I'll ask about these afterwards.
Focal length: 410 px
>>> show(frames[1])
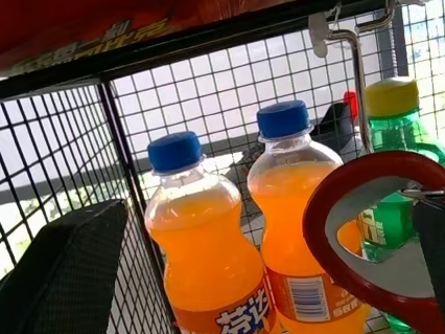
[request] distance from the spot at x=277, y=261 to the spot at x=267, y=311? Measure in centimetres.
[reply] It's about 3.2 centimetres.
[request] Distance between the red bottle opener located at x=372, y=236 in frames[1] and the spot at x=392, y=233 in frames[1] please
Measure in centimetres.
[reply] Somewhere around 1.3 centimetres.
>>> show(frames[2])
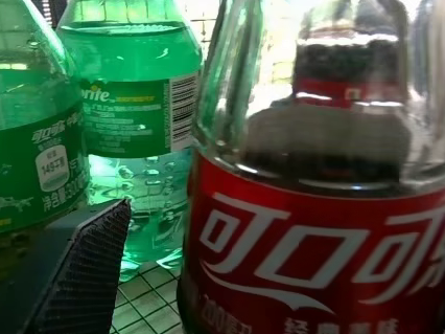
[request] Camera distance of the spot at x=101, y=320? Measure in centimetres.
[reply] Somewhere near 7.8 centimetres.
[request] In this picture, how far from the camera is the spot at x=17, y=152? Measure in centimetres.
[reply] Roughly 11.6 centimetres.
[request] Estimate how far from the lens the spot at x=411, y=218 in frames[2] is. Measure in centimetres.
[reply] Approximately 5.8 centimetres.
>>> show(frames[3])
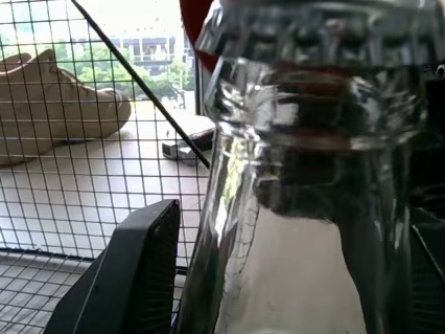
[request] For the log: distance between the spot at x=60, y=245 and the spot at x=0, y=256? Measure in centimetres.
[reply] 4.5 centimetres
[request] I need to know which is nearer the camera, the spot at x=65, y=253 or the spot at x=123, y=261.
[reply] The spot at x=123, y=261, by the look of it.
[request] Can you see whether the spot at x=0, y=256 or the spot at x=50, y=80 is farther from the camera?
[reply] It would be the spot at x=50, y=80.
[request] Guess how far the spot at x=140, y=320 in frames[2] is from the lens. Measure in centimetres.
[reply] Estimated at 17.3 centimetres.
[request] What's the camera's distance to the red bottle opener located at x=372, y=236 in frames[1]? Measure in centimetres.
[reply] Estimated at 23.3 centimetres.
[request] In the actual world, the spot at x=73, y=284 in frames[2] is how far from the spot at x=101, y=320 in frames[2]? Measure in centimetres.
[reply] I get 1.5 centimetres.
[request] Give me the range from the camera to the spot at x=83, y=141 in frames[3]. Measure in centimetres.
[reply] 60.1 centimetres, roughly.
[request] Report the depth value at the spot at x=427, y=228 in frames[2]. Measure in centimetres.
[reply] Approximately 5.9 centimetres.
